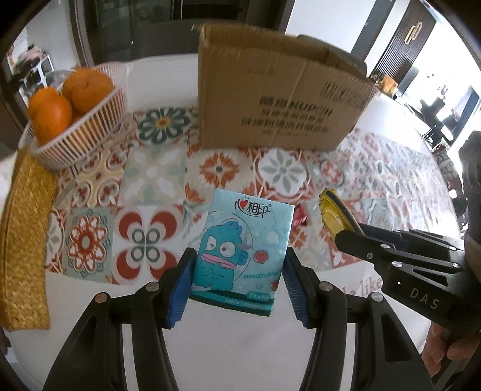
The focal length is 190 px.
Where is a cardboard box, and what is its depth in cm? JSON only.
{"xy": [271, 88], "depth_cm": 16.8}
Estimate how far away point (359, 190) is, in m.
0.274
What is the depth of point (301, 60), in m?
0.133
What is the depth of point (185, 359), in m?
0.145
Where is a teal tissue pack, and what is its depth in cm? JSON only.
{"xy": [243, 247], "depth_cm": 10.2}
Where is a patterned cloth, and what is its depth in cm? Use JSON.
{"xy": [127, 210], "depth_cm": 20.4}
